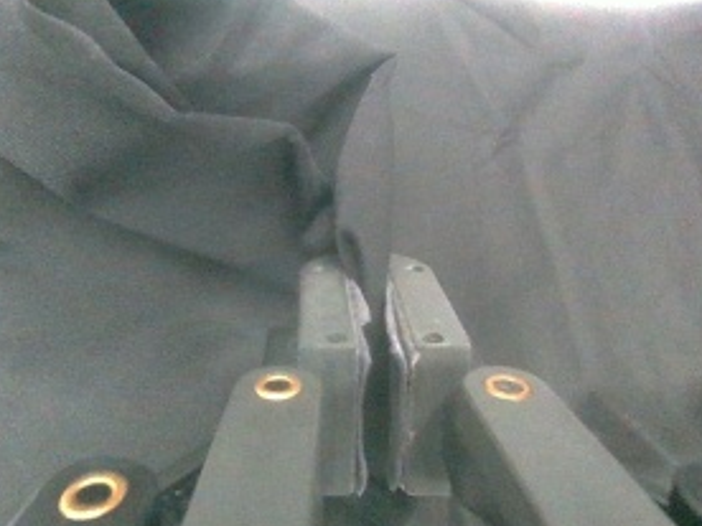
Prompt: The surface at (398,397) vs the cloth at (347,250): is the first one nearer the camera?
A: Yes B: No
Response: A

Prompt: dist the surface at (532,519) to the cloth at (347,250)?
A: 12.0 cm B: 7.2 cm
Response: B

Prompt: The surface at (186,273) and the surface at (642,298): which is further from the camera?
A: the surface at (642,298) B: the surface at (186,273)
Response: A

